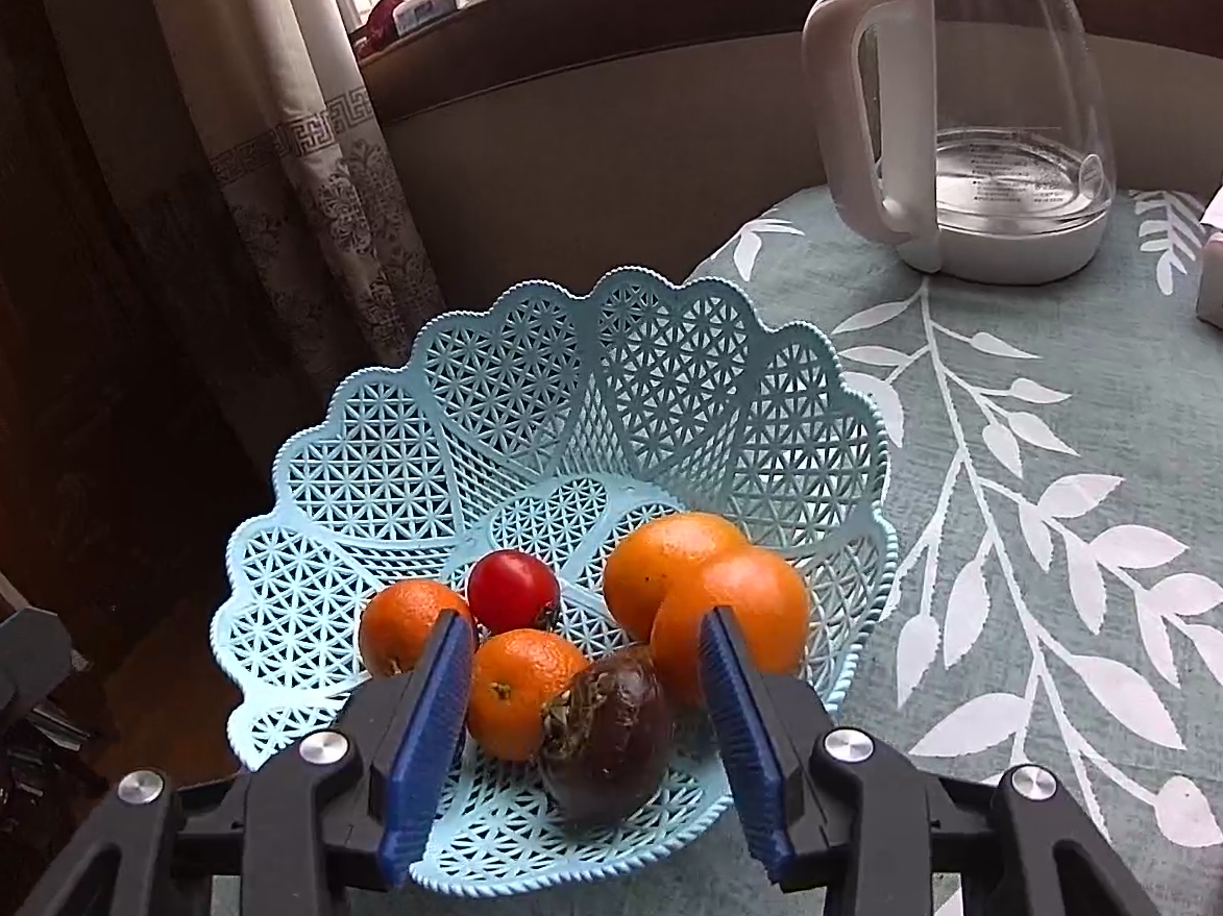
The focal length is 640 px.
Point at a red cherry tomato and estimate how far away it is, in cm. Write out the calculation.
Position in the image: (514, 589)
Opposite edges: (467, 596), (558, 586)
Size in the image = sqrt((558 - 467)^2 + (596 - 586)^2) = 92 px
Physical size ≈ 2.9 cm
Depth = focal length * physical size / size in the image = 640 * 2.9 / 92 = 20.2 cm
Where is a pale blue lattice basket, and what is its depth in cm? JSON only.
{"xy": [696, 399], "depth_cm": 23.6}
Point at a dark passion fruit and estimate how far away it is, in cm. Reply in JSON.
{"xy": [613, 748], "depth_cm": 12.7}
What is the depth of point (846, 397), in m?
0.17
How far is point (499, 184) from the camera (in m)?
0.77
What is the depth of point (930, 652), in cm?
16.5
